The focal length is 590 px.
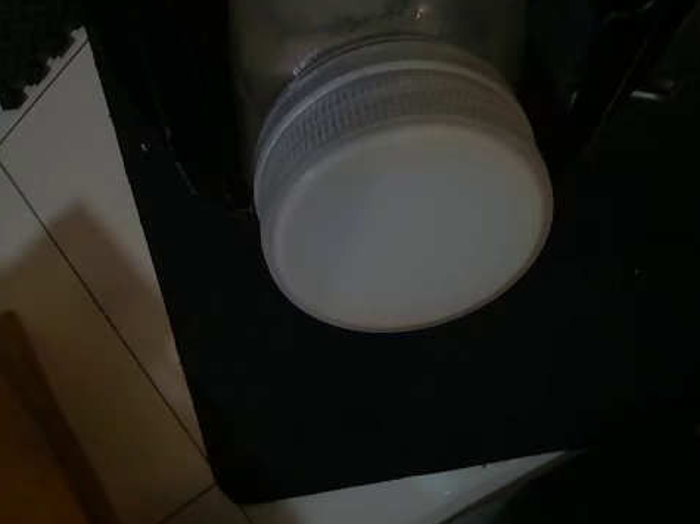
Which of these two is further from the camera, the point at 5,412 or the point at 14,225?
the point at 14,225

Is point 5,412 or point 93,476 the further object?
point 93,476

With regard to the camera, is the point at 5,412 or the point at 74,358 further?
the point at 74,358

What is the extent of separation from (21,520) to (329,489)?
0.334m

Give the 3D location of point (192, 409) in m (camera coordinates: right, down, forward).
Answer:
(-0.203, 0.191, 0.732)

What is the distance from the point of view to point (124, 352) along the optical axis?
0.750 metres

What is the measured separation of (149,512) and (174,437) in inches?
4.74

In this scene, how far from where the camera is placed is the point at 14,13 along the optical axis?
69.1 cm

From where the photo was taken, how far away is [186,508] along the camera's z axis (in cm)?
74.6

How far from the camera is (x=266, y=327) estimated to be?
69.6cm

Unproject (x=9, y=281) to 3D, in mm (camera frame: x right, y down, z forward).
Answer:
(-480, 28, 789)

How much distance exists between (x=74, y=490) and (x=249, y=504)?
0.213m

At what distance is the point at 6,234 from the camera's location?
785 mm

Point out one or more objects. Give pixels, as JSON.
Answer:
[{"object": "clear jar", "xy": [400, 193]}]

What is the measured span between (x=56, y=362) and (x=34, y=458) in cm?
18.9

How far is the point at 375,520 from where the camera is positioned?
675mm

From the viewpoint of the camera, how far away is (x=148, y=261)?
0.732 meters

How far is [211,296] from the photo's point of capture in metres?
0.711
